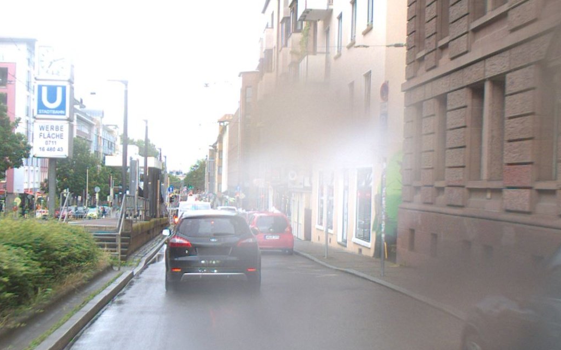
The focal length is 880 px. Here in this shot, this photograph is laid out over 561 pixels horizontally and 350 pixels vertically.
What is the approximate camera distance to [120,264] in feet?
64.5

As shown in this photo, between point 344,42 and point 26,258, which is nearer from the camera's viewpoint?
point 26,258

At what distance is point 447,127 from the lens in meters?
21.1

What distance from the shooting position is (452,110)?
2023cm

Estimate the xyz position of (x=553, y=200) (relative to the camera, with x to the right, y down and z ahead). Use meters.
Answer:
(4.53, 0.42, 14.97)

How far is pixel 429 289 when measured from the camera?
53.8 feet

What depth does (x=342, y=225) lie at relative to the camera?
3517cm

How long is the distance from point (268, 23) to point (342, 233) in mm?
38768

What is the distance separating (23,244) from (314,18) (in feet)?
101

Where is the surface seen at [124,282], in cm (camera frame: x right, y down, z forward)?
(-302, 199, 1685)

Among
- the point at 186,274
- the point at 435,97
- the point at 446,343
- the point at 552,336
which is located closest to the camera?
the point at 552,336

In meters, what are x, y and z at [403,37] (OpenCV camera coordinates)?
(3.78, -4.05, 27.69)

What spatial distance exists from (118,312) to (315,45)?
3420 centimetres

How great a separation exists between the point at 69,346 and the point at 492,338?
5.07 meters

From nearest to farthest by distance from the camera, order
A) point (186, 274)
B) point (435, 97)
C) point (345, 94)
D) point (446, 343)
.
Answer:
point (446, 343) → point (186, 274) → point (435, 97) → point (345, 94)

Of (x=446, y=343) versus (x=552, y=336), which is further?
(x=446, y=343)

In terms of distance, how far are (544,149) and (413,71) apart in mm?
8794

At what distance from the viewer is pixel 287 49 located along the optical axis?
53.5 metres

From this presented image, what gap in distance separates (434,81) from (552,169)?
6675mm

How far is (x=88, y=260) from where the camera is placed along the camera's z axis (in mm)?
15772

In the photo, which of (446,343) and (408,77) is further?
(408,77)

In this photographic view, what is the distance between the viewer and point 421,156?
2367 cm

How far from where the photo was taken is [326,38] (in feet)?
133
